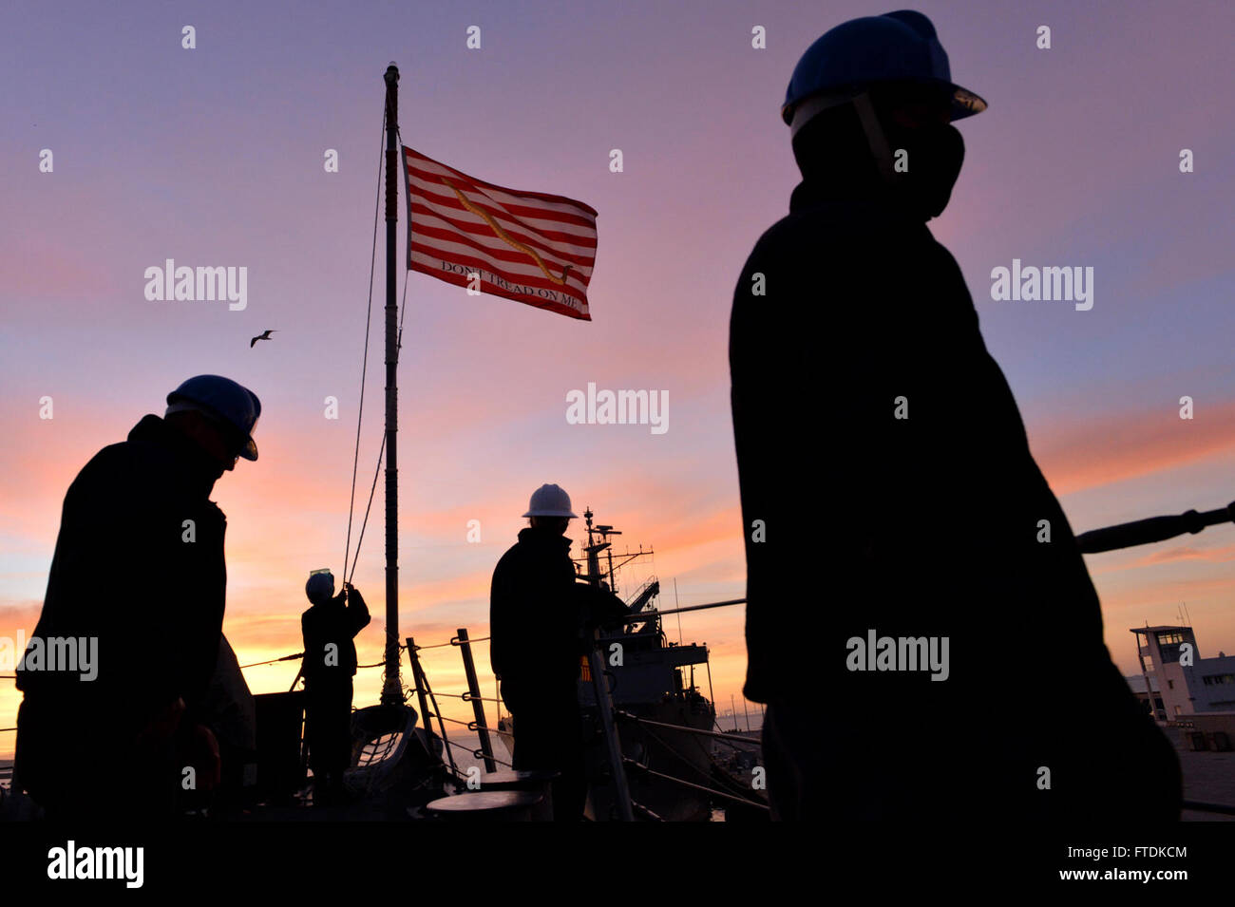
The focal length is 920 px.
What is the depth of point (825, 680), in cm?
127.5
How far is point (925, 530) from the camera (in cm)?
123.6
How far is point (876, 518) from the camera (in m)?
1.25
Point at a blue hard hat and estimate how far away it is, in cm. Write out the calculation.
Position in the image: (877, 62)
Edges: (798, 62), (946, 60)
Size in pixels = √((946 - 798)² + (62 - 60)²) = 148 px
True size ≈ 23.7 cm
Depth = focal length × true size / size in pixels = 920 × 23.7 / 148 = 147.3 cm
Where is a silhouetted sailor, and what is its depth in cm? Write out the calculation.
Position in the image: (909, 493)
Edges: (823, 36), (971, 807)
Size in pixels = √((971 - 823)² + (807 - 36)²) = 785 px
True size ≈ 108.6 cm
Depth = focal length × true size / size in pixels = 920 × 108.6 / 785 = 127.3 cm
